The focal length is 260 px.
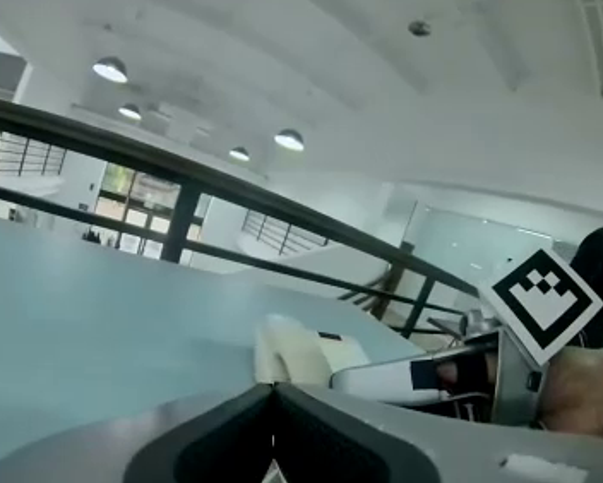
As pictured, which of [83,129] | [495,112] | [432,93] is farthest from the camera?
[432,93]

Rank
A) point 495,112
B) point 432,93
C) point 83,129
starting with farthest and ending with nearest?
point 432,93 → point 495,112 → point 83,129

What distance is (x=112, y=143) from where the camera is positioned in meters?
0.546

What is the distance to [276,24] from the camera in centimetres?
323.1

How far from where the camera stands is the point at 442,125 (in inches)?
136.96

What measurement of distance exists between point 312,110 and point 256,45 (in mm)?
1887

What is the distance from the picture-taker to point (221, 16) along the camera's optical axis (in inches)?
124.82

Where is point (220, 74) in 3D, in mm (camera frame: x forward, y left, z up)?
(4618, 1600, 3448)

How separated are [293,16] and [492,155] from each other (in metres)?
3.266

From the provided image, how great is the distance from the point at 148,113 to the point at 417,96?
6.273 metres

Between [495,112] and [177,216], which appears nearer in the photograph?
[177,216]

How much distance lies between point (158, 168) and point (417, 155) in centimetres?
406.8

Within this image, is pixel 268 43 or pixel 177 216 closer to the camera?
pixel 177 216

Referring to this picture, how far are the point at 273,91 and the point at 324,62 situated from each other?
1.468 meters

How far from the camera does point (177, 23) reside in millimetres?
3316

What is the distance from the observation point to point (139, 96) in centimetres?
534.8

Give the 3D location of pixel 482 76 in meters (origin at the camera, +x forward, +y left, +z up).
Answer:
(2.836, -2.480, 2.234)

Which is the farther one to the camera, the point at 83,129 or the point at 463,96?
the point at 463,96

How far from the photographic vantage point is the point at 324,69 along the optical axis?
4.013m

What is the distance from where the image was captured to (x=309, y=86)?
178.22 inches

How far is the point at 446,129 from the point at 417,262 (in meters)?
3.115

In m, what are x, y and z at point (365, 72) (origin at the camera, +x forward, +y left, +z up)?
(3.802, -1.087, 2.757)

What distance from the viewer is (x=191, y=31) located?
11.533ft
